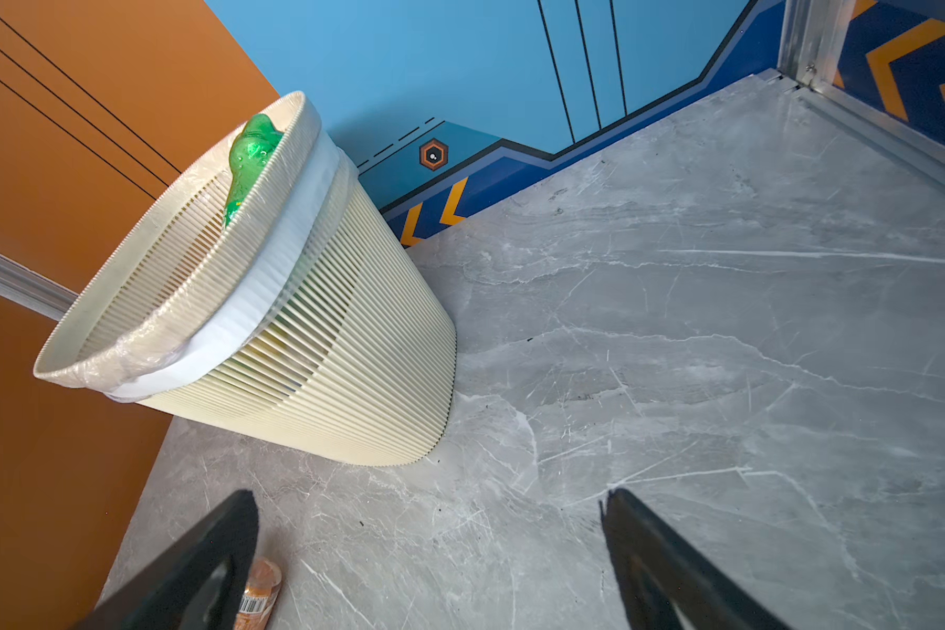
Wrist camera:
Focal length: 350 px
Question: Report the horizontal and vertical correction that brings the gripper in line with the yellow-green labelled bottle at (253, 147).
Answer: left 119 mm / up 69 mm

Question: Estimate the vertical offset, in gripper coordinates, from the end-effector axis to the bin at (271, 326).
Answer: down 24 mm

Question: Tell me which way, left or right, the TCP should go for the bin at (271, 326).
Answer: left

